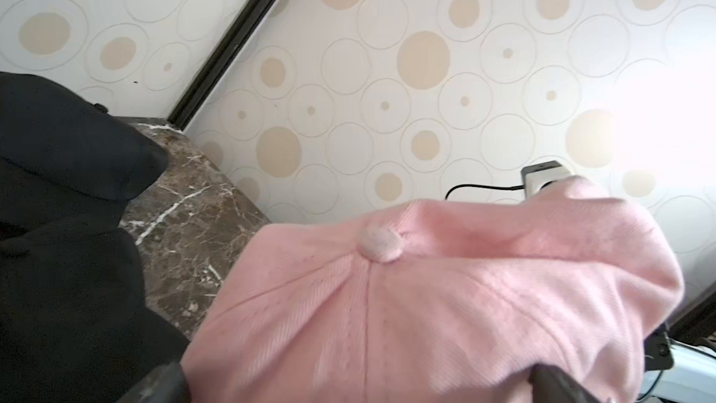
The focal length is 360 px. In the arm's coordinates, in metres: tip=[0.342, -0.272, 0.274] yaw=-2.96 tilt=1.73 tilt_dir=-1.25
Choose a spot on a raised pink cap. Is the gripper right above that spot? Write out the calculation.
Raised pink cap: pixel (430, 330)
Where the gripper would land: (356, 380)
Gap right in the picture ≈ 0.004 m
Gap up in the picture ≈ -0.002 m
Picture right, in the arm's axes = (cos(yaw), sin(yaw)) = (cos(-2.96), sin(-2.96)) = (-0.984, -0.181)
Picture up, in the arm's axes = (-sin(yaw), cos(yaw)) = (0.181, -0.984)
Move = gap right × picture right + gap up × picture up = 0.004 × (-0.984, -0.181) + (-0.002) × (0.181, -0.984) = (-0.004, 0.001) m
Goal = tip + move = (0.342, -0.272) + (-0.004, 0.001) = (0.338, -0.271) m
Length of the move = √((-0.004)² + 0.001²) = 0.004 m
Lined up (within 0.02 m)? 0.004 < 0.02, so yes
